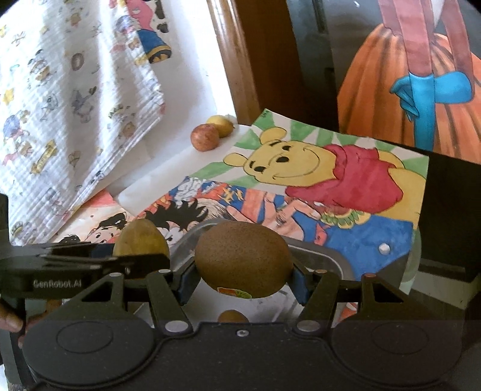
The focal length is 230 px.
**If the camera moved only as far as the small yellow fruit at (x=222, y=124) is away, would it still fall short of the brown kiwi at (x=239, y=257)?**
no

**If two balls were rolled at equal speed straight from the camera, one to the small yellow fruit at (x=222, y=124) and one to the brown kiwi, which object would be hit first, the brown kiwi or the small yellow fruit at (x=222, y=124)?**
the brown kiwi

